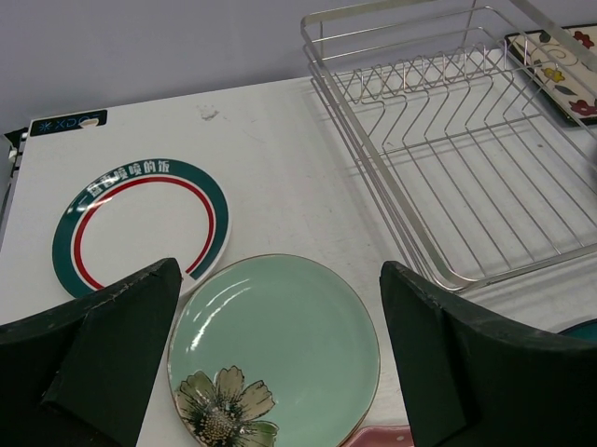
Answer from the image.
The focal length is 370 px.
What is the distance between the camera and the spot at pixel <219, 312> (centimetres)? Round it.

38

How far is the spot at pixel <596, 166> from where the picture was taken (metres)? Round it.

0.48

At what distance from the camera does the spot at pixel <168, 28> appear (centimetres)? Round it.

49

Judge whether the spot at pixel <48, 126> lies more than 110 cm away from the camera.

No

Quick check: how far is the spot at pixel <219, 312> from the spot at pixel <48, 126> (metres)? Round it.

0.41

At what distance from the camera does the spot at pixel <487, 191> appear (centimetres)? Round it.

46

